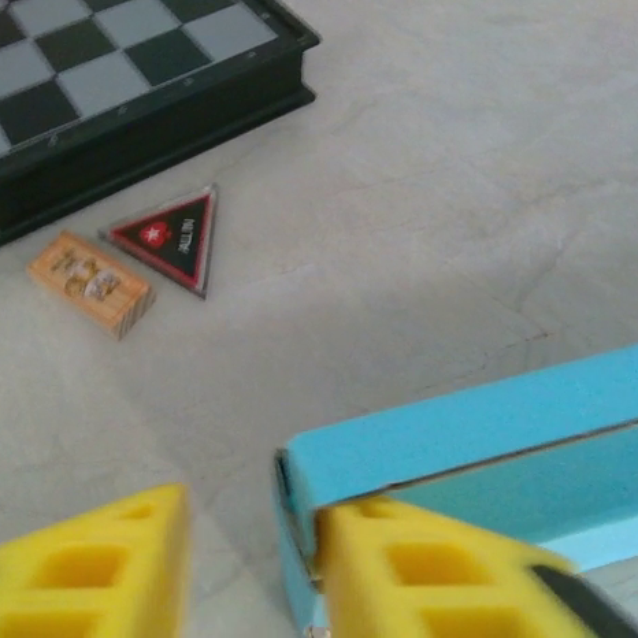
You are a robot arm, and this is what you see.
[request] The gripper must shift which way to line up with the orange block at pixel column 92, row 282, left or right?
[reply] left
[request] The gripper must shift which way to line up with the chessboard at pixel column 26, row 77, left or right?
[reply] left
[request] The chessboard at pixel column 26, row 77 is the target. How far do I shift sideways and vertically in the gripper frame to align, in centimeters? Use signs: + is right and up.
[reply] [-12.4, 5.9]
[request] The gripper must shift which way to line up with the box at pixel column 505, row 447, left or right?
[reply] right
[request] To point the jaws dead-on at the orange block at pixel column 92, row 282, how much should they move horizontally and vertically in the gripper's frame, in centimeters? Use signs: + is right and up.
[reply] [-7.7, -2.9]
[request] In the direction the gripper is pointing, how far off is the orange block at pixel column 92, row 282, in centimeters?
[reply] 17.1
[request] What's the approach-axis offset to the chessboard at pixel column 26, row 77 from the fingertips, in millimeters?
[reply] 254
